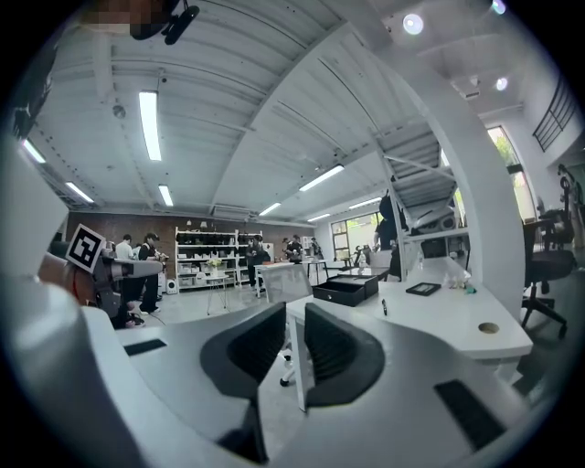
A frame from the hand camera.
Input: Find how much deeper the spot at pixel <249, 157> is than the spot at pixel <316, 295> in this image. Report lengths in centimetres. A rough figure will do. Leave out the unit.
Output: 184
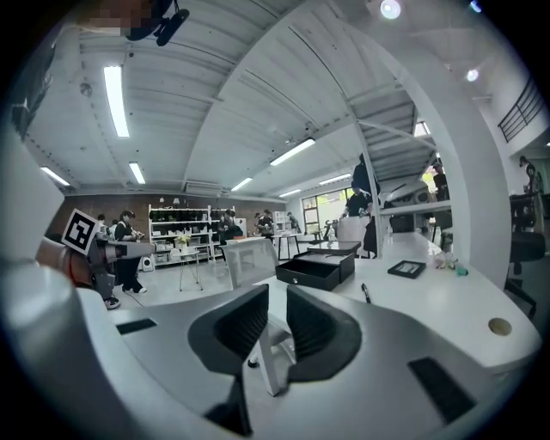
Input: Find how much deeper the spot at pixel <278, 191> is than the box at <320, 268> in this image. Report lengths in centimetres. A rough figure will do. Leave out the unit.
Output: 461
